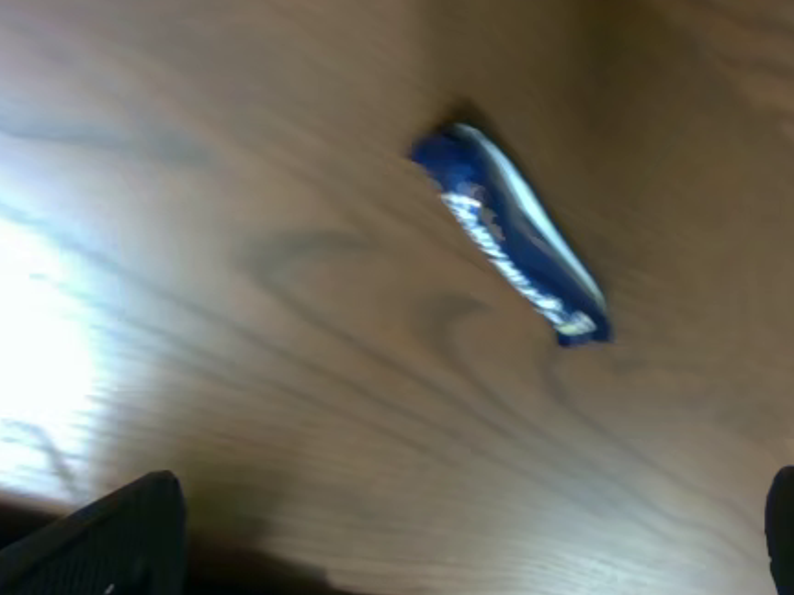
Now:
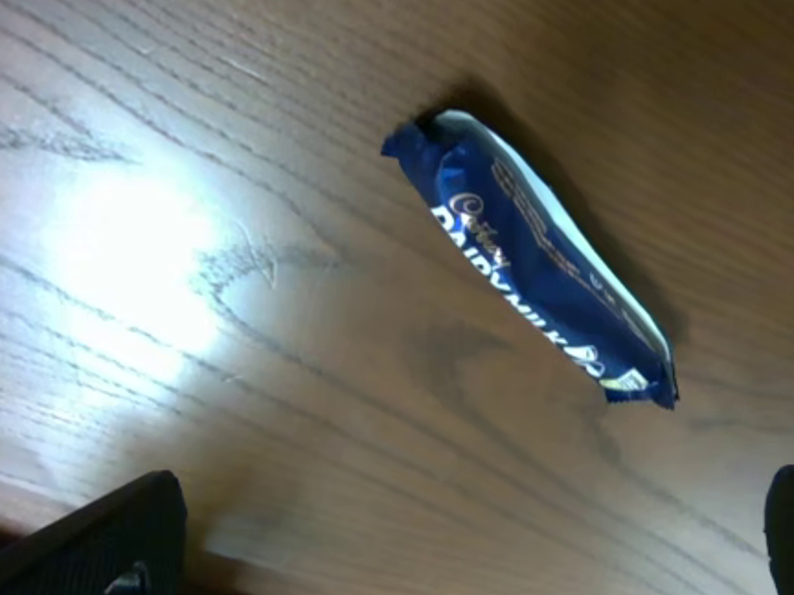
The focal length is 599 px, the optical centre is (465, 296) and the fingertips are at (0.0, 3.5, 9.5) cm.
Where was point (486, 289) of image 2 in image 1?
[475, 263]
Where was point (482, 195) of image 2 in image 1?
[486, 187]
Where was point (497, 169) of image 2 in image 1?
[492, 168]
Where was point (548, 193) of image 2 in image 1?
[524, 188]
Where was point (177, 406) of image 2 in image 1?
[218, 373]
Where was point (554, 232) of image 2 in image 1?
[529, 216]
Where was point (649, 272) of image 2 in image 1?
[584, 249]
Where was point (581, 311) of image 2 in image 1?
[550, 274]
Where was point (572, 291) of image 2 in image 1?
[544, 259]
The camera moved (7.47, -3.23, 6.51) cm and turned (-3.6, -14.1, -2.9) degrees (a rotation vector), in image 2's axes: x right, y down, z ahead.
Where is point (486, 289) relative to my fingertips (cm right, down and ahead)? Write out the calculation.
Same point in image 1: (475, 263)
Lens distortion: small
Corrected for the turn = (475, 263) rotated by (3.6, 14.1, 2.9) degrees = (629, 227)
Shift in x = 629 − 486 = 143 px
Pixels from centre = 629 − 465 = 164 px
Depth = (focal length × move right − pixels from centre × move ahead) ÷ shift = (599 × 7.47 − 164 × 6.51) ÷ 143 = (4474.53 − 1067.64) ÷ 143 = 3406.89 ÷ 143 = 23.8 cm
Right of the camera = (x − centre x) × depth ÷ focal length = (486 − 465) × 23.8 ÷ 599 = 0.8 cm
Down from the camera = (y − centre y) × depth ÷ focal length = (289 − 296) × 23.8 ÷ 599 = -0.3 cm
Offset = (right, down, depth) − fingertips = (0.8, -0.3, 23.8) − (0.0, 3.5, 9.5) = (0.8, -3.8, 14.3) cm
If I closed now, would that point be between the fingertips? no
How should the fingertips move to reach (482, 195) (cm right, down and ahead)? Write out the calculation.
Same point in image 1: (486, 187)
Lens distortion: small
Corrected for the turn = (486, 187) rotated by (3.6, 14.1, 2.9) degrees = (646, 147)
Shift in x = 646 − 482 = 164 px
Pixels from centre = 646 − 465 = 181 px
Depth = (focal length × move right − pixels from centre × move ahead) ÷ shift = (599 × 7.47 − 181 × 6.51) ÷ 164 = (4474.53 − 1178.31) ÷ 164 = 3296.22 ÷ 164 = 20.1 cm
Right of the camera = (x − centre x) × depth ÷ focal length = (482 − 465) × 20.1 ÷ 599 = 0.6 cm
Down from the camera = (y − centre y) × depth ÷ focal length = (195 − 296) × 20.1 ÷ 599 = -3.4 cm
Offset = (right, down, depth) − fingertips = (0.6, -3.4, 20.1) − (0.0, 3.5, 9.5) = (0.6, -6.9, 10.6) cm
If I closed now, would that point be between the fingertips? no
